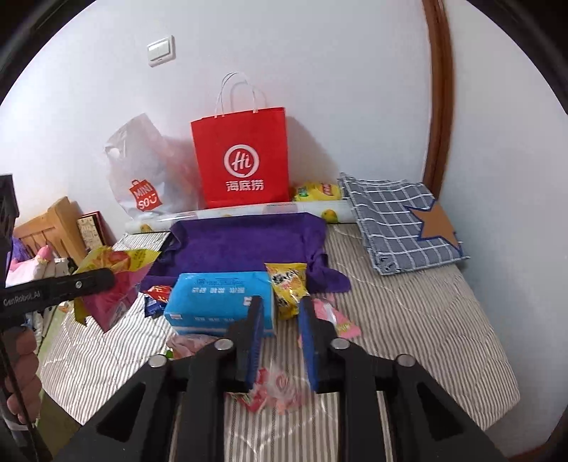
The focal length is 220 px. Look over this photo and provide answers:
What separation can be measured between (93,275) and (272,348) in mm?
241

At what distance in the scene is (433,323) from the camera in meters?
0.283

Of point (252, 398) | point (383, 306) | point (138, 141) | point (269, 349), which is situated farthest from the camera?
point (138, 141)

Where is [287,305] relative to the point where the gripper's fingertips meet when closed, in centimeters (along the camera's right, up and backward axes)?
(0.8, -4.6, -17.1)

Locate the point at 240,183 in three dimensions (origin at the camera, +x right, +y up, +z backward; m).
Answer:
(-0.100, 0.161, -0.532)

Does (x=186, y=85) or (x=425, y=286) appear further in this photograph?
(x=186, y=85)

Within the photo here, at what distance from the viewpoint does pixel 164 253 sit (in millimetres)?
432

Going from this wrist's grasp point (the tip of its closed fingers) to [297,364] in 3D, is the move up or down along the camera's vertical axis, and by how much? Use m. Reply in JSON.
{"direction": "down", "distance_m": 0.120}

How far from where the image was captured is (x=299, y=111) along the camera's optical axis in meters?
0.508

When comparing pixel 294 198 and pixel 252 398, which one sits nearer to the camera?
pixel 252 398

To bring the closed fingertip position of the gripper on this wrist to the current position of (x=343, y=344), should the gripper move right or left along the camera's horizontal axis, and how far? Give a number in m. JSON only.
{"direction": "right", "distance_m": 0.023}

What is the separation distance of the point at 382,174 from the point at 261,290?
550 millimetres

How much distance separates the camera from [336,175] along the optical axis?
2.044ft

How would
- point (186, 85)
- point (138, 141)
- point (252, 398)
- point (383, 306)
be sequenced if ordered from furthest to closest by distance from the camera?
point (186, 85), point (138, 141), point (383, 306), point (252, 398)

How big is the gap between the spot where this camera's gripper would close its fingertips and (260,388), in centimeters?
16.0

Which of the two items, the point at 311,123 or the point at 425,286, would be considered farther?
the point at 311,123

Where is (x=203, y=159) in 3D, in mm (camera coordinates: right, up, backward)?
(-191, 218, -494)

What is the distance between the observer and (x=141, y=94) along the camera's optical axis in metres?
0.439

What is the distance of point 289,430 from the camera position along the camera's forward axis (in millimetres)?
188

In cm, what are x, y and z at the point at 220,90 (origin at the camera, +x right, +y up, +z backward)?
(-16.2, 42.3, -46.5)

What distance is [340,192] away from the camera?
596mm

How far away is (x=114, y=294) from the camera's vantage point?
0.475 feet

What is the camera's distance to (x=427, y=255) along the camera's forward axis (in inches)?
14.80

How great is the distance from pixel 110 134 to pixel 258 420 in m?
0.866

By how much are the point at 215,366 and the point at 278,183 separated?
1.653 ft

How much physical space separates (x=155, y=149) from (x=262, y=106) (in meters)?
0.301

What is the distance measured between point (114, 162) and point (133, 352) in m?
0.462
